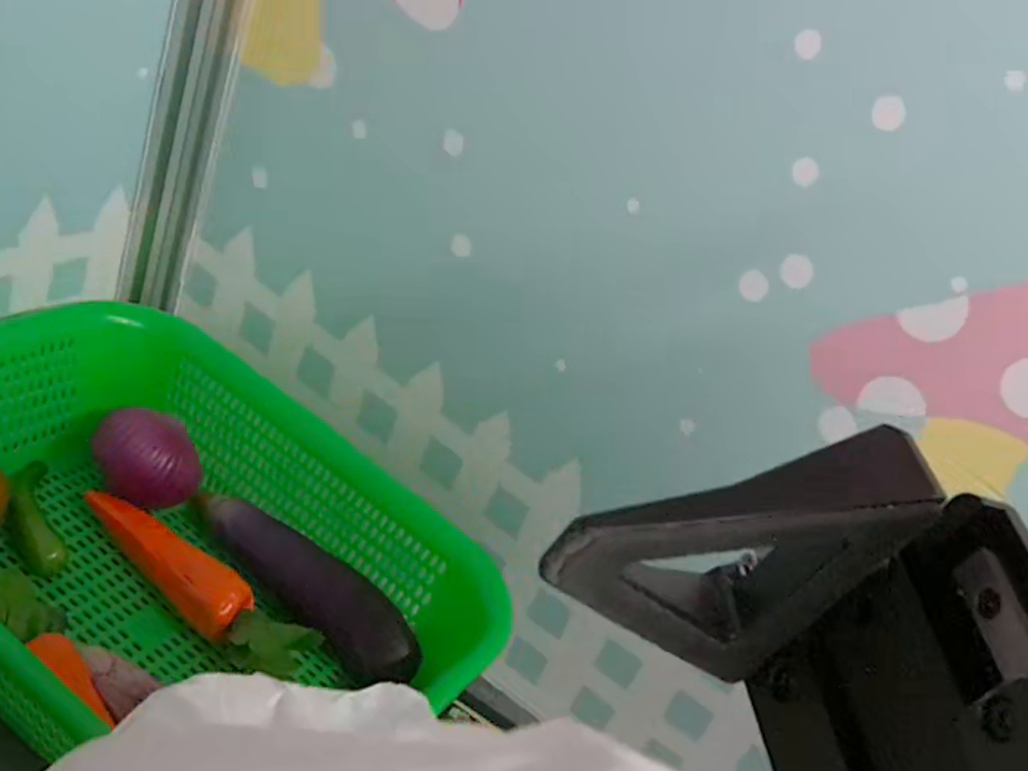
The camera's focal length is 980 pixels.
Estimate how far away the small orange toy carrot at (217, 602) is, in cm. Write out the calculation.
True size ≈ 18.0 cm
Endpoints: (85, 498), (296, 664)
Size in the image = √((296 - 85)² + (664 - 498)²) = 268 px
Depth = focal length × true size / size in the image = 980 × 18.0 / 268 = 65.8 cm
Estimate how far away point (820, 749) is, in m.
0.207
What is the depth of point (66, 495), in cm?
66.1
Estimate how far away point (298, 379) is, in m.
0.759
